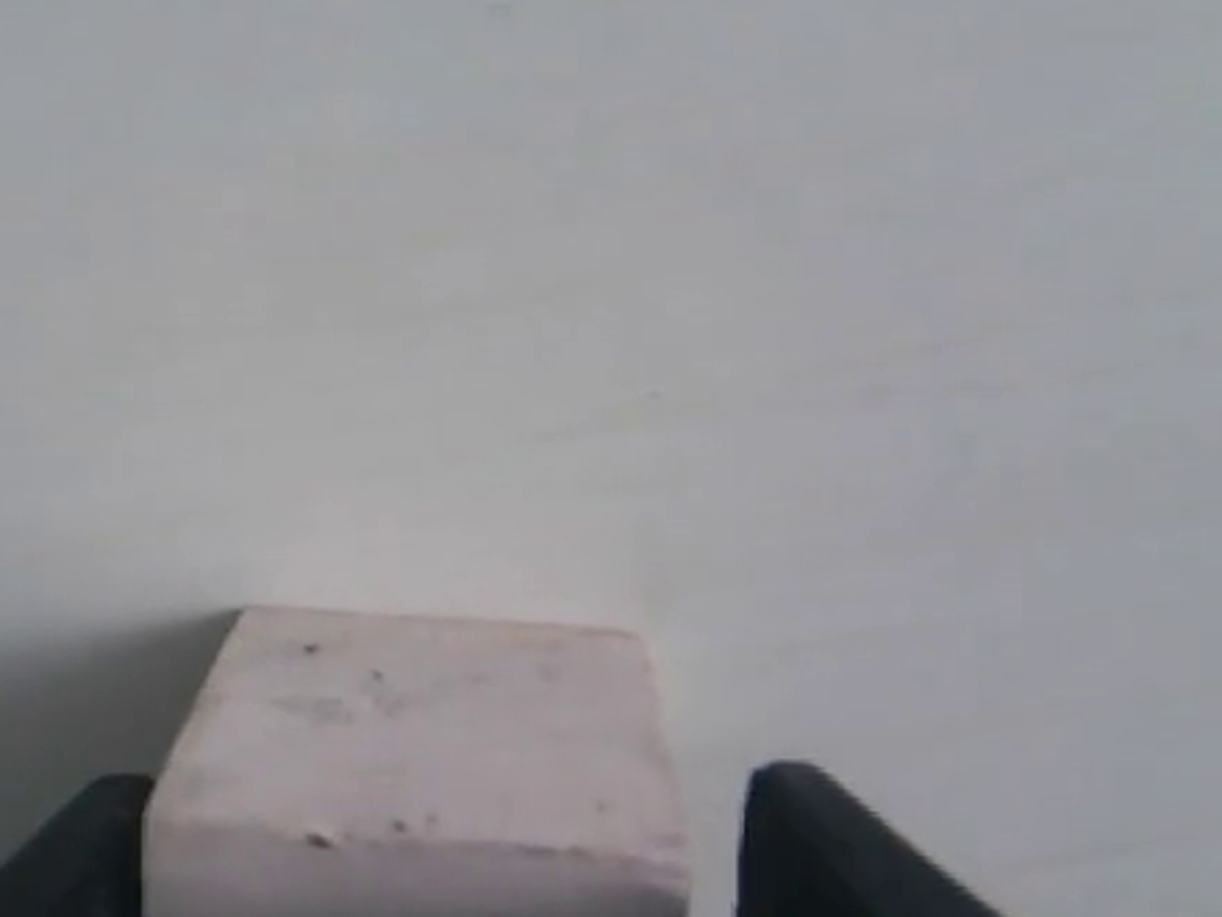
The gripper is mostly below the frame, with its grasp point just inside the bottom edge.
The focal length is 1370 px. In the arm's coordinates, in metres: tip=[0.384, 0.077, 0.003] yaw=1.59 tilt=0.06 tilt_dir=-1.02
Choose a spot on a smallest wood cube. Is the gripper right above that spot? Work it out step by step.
Smallest wood cube: at (420, 882)
Spot straight below the gripper: (457, 875)
Offset right in the picture ≈ -0.002 m
Offset up in the picture ≈ 0.013 m
Picture right, in the arm's axes = (cos(yaw), sin(yaw)) = (cos(1.59), sin(1.59)) = (-0.019, 1.000)
Picture up, in the arm's axes = (-sin(yaw), cos(yaw)) = (-1.000, -0.019)
Move = offset right × picture right + offset up × picture up = -0.002 × (-0.019, 1.000) + 0.013 × (-1.000, -0.019) = (-0.013, -0.002) m
Target = tip + move = (0.384, 0.077) + (-0.013, -0.002) = (0.371, 0.075) m
Length of the move = √((-0.013)² + (-0.002)²) = 0.013 m
Lined up (within 0.02 m)? 0.013 < 0.02, so yes
